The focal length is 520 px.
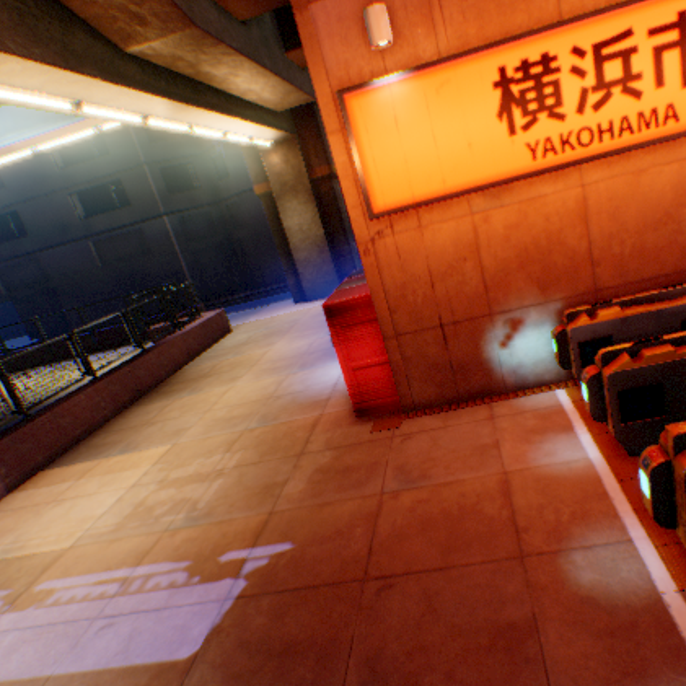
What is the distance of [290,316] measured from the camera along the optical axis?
20298mm

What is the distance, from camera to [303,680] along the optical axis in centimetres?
402

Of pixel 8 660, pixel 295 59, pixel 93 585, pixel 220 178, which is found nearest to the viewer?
pixel 8 660

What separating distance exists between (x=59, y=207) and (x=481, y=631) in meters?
38.0

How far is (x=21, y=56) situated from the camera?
763cm

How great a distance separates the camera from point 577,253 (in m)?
7.25

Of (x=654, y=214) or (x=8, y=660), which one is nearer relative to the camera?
(x=8, y=660)

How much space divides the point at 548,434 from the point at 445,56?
16.6 feet

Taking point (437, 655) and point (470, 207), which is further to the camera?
point (470, 207)

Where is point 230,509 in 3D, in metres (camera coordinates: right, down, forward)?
(-1.48, 2.28, 7.11)

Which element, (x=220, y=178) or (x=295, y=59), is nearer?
(x=295, y=59)

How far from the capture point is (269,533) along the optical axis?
6.23m

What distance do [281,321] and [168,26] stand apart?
36.9 feet

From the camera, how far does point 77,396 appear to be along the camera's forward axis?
12.4 meters

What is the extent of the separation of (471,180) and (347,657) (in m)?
5.86

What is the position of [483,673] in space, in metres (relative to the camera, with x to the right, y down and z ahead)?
(1.03, 2.42, 3.55)

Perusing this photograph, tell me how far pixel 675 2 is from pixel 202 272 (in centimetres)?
3252

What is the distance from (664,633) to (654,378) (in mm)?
2653

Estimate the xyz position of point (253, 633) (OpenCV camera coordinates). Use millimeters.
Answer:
(-801, 2676, 4709)

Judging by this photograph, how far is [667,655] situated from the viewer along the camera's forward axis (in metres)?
3.22

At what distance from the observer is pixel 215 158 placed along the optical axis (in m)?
35.1

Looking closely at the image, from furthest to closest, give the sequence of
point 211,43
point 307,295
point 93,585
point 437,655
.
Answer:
point 307,295 > point 211,43 > point 93,585 > point 437,655

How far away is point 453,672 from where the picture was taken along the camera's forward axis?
3.65 metres
